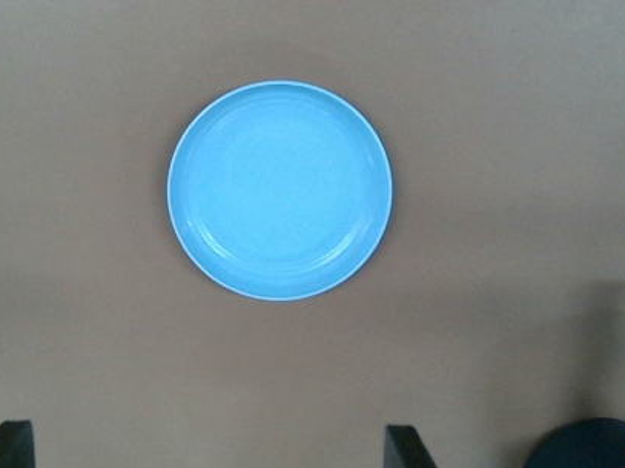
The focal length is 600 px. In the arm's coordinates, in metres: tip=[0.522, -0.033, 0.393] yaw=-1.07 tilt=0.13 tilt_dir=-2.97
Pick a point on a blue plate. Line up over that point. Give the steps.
Blue plate: at (278, 174)
Going straight down, the gripper lands at: (256, 188)
Offset right in the image ≈ 0.021 m
Offset up in the image ≈ 0.013 m
Image right, in the arm's axes = (cos(yaw), sin(yaw)) = (cos(-1.07), sin(-1.07)) = (0.480, -0.877)
Image up, in the arm's axes = (-sin(yaw), cos(yaw)) = (0.877, 0.480)
Move = offset right * image right + offset up * image up = 0.021 * (0.480, -0.877) + 0.013 * (0.877, 0.480) = (0.021, -0.012) m
Goal = tip + move = (0.522, -0.033) + (0.021, -0.012) = (0.543, -0.045) m
Length of the move = sqrt(0.021^2 + (-0.012)^2) = 0.024 m
Lined up before the move (within 0.02 m)? 0.024 >= 0.02, so no
